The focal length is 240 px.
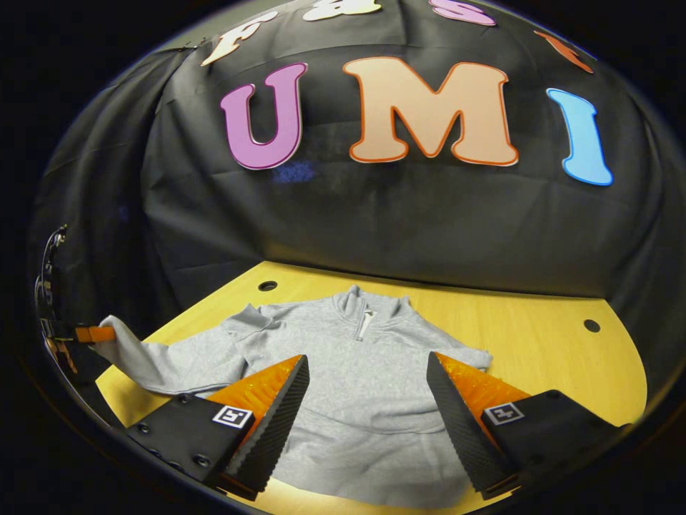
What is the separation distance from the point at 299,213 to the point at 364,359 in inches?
16.83

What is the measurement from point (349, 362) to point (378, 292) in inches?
10.17

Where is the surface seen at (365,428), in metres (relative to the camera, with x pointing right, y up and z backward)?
(0.018, -0.222, -0.195)

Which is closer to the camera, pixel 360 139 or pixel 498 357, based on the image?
pixel 498 357

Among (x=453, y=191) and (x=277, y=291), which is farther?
(x=277, y=291)

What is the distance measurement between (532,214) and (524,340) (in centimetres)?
30.6

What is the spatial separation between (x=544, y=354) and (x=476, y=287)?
261 mm

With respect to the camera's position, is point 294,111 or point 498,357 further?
point 294,111

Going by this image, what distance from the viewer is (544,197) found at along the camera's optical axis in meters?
0.341

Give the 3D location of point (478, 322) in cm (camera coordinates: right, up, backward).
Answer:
(27.0, -15.0, -38.9)

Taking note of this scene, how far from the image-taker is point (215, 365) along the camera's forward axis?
13.55 inches

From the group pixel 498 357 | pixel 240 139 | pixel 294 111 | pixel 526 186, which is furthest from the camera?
pixel 240 139

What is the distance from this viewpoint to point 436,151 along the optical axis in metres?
0.405

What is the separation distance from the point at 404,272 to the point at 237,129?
620 millimetres

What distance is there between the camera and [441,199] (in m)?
0.446

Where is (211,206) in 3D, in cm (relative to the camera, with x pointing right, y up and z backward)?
(-42.3, 18.4, -63.5)

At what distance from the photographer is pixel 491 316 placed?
0.398 metres

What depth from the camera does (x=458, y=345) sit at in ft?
1.034

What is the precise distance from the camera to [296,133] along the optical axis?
1.509 ft

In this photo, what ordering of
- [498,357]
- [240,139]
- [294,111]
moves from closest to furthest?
[498,357]
[294,111]
[240,139]

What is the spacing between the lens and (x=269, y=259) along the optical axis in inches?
29.35

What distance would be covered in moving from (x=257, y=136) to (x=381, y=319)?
57.4 cm

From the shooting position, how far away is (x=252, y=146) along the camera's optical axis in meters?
0.505
